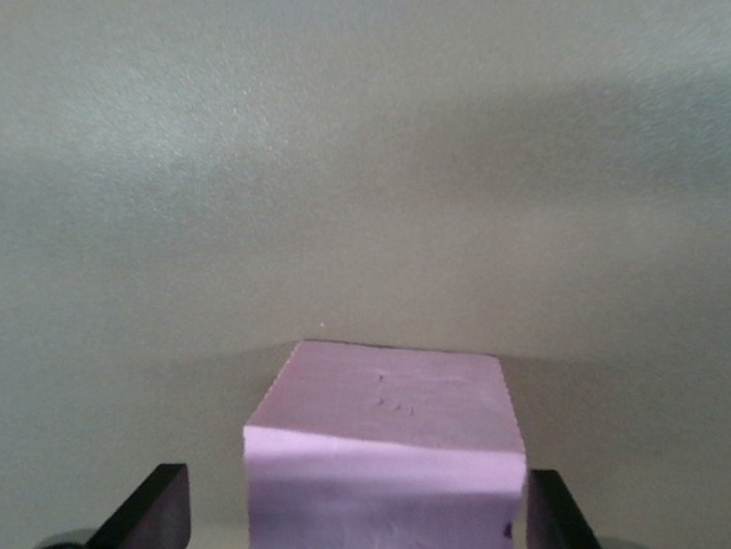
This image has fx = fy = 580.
[request] Could you estimate how far pixel (704,293) is from the camera?
[a] 16.8cm
[b] 27.5cm
[reply] [a] 16.8cm
[request] Can you tell how far pixel (390,235) is from the camera?
[a] 10.6cm
[b] 17.6cm
[c] 29.2cm
[reply] [b] 17.6cm
[request] Can you tell how far pixel (648,540) is from the camera?
[a] 12.2cm
[b] 18.9cm
[reply] [b] 18.9cm
